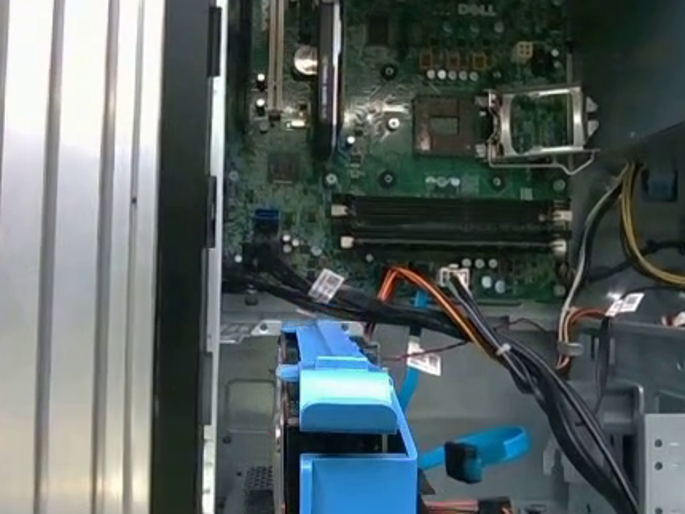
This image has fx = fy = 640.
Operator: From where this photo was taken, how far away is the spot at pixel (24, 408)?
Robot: 42.0 cm
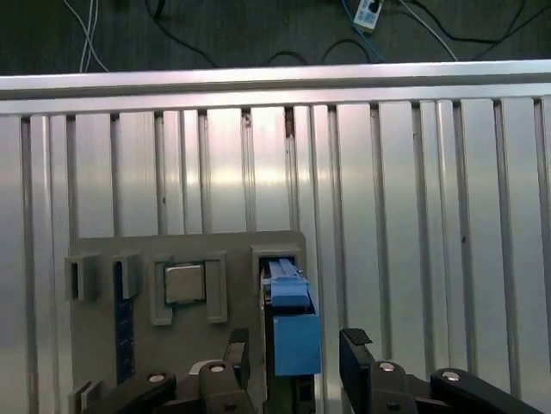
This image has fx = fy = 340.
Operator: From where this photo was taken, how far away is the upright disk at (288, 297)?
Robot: 14.9 cm
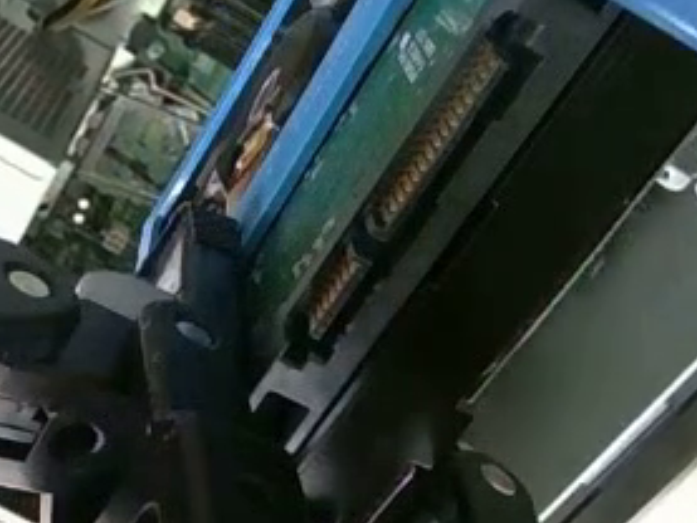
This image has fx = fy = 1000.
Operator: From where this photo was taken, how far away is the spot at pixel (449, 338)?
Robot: 12.8 cm
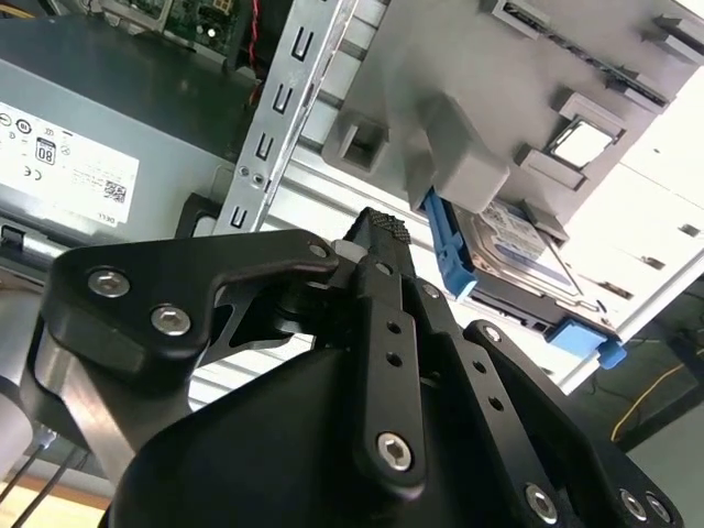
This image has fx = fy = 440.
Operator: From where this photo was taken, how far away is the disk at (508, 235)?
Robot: 29.6 cm
